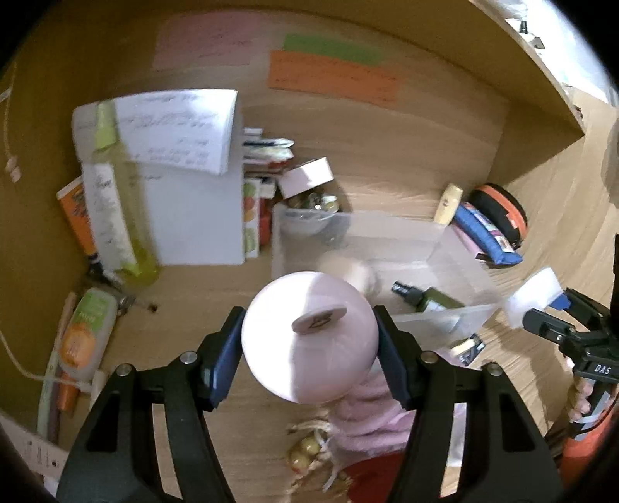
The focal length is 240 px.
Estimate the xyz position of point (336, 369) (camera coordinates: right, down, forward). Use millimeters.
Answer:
(10, 45, 82)

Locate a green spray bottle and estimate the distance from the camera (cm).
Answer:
(429, 299), 24.6 cm

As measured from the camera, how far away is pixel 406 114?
33.8cm

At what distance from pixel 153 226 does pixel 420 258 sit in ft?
1.27

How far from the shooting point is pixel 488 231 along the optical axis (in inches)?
14.30

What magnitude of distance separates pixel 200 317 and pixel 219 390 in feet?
0.60

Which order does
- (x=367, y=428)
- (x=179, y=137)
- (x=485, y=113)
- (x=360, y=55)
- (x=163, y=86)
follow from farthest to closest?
(x=485, y=113) → (x=360, y=55) → (x=163, y=86) → (x=179, y=137) → (x=367, y=428)

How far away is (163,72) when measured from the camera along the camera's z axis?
0.22 m

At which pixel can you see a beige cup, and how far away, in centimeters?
(348, 271), 22.6 centimeters

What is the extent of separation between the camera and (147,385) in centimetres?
6.0

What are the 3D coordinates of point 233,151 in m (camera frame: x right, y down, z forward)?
(-0.073, -0.096, 0.208)

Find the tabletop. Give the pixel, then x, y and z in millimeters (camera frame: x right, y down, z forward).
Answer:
[186,310], at (-137, 66, 234)

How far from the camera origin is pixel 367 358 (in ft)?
0.29

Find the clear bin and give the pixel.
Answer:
[457,271]

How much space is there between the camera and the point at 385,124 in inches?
13.65

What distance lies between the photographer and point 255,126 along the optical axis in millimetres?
313

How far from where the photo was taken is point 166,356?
18.6cm

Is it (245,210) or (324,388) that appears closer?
(324,388)

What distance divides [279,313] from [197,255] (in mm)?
235

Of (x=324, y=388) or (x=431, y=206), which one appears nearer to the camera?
(x=324, y=388)

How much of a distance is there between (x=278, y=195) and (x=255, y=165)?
0.253 feet
